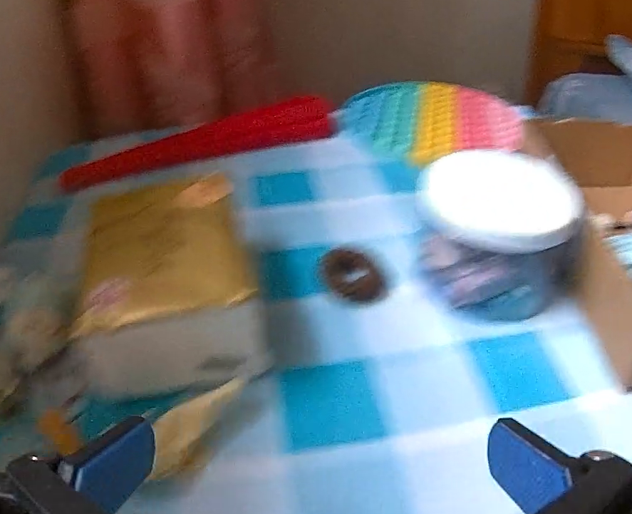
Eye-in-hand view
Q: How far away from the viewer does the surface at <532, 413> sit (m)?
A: 0.264m.
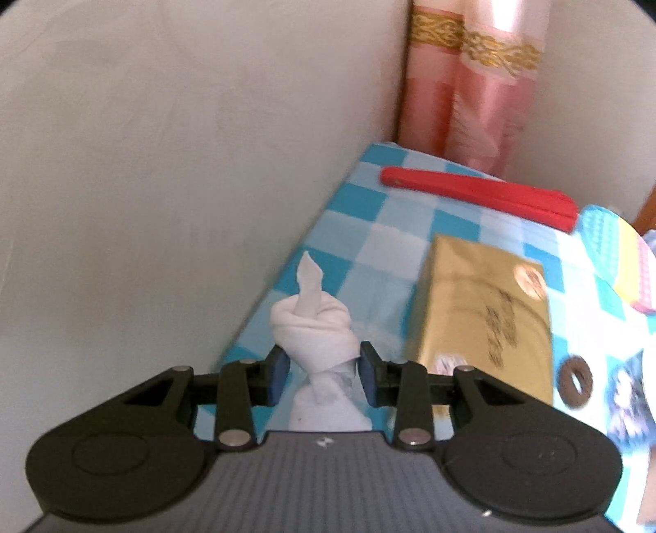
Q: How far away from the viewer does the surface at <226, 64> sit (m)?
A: 0.116m.
